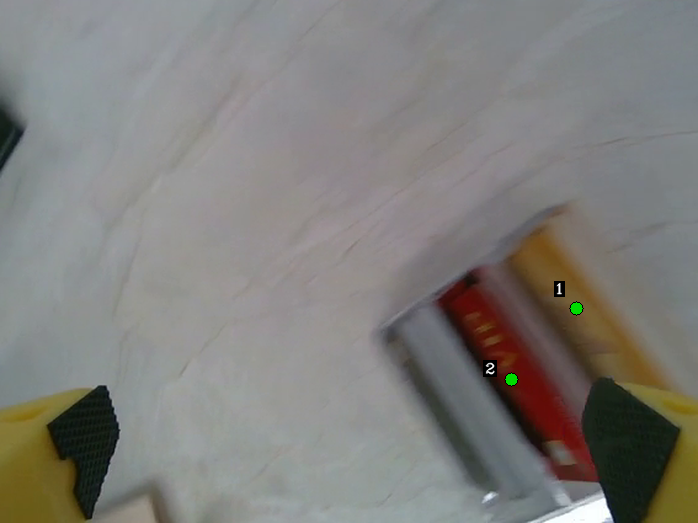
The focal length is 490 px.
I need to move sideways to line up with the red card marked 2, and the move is 2.7 in right.
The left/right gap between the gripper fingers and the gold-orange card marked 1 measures 3.7 in right.
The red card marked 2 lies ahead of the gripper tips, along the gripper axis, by 3.4 in.
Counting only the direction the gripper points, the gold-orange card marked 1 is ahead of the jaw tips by 3.8 in.
